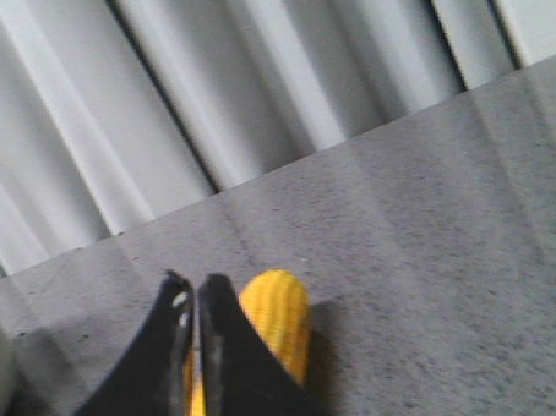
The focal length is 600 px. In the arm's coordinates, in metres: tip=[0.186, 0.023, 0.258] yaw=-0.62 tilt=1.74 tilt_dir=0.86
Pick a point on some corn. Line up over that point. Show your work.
Corn: at (274, 301)
Going straight down, the gripper lands: below the picture
Gap right in the picture ≈ 0.003 m
Gap up in the picture ≈ 0.205 m
Picture right, in the arm's axes = (cos(yaw), sin(yaw)) = (cos(-0.62), sin(-0.62)) = (0.814, -0.581)
Picture up, in the arm's axes = (-sin(yaw), cos(yaw)) = (0.581, 0.814)
Move = gap right × picture right + gap up × picture up = 0.003 × (0.814, -0.581) + 0.205 × (0.581, 0.814) = (0.122, 0.165) m
Goal = tip + move = (0.186, 0.023) + (0.122, 0.165) = (0.308, 0.188) m
Length of the move = √(0.122² + 0.165²) = 0.205 m
Lined up already (within 0.02 m)? 0.205 ≥ 0.02, so no
